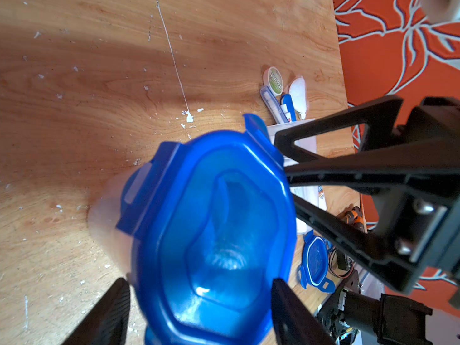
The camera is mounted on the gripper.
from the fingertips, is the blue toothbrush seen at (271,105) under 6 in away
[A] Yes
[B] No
[B] No
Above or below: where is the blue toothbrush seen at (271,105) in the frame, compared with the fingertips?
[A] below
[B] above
[B] above
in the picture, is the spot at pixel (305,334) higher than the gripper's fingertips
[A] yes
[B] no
[B] no
